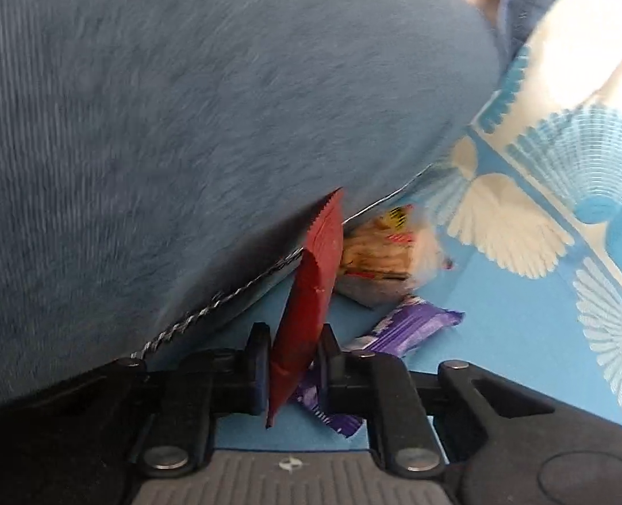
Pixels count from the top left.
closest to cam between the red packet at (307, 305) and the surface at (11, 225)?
In the depth comparison of the red packet at (307, 305) and the surface at (11, 225), the closer one is the surface at (11, 225).
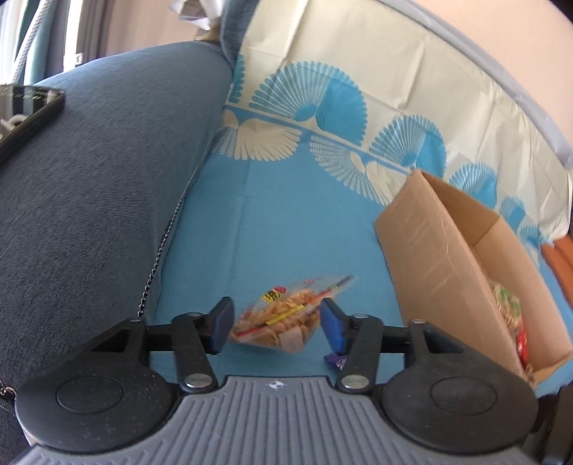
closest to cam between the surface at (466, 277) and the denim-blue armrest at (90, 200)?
In the depth comparison of the surface at (466, 277) and the denim-blue armrest at (90, 200), the closer one is the denim-blue armrest at (90, 200).
